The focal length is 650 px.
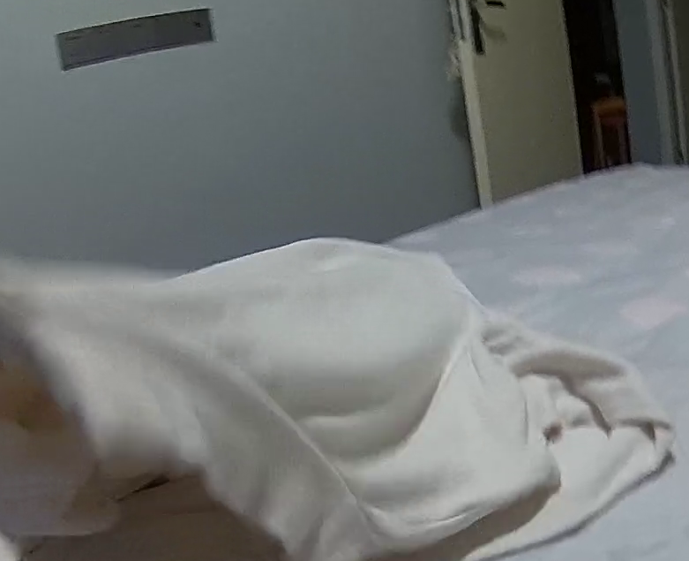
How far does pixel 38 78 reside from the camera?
143.5 cm

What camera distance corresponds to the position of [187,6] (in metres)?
1.665

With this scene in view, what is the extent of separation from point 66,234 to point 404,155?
1.173 metres

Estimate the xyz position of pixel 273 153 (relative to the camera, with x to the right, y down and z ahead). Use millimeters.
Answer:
(-216, -375, 1899)

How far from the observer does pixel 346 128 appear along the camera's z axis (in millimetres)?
2066

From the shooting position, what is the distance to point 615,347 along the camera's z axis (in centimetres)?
47.6

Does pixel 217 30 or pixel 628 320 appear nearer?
pixel 628 320

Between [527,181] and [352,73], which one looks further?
[527,181]

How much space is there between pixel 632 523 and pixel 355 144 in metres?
1.912

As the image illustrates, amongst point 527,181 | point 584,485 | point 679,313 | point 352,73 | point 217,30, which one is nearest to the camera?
point 584,485

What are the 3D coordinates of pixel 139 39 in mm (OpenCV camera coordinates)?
(-554, -646, 1594)

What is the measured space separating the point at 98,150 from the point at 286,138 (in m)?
0.578

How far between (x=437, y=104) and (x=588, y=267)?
67.68 inches

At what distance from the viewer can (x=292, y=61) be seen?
1.908 meters

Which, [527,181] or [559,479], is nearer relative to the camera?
[559,479]

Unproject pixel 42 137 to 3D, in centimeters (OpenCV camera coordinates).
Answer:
(-74.3, -37.4, 146.2)

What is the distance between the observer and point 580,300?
60.1 centimetres

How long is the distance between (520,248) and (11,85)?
1263 mm

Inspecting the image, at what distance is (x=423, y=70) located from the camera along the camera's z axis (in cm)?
224.7

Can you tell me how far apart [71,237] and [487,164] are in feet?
4.708

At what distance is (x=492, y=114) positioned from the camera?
7.579ft

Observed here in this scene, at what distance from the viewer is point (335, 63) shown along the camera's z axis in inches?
78.97

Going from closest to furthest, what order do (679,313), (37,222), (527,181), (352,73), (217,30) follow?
(679,313) → (37,222) → (217,30) → (352,73) → (527,181)
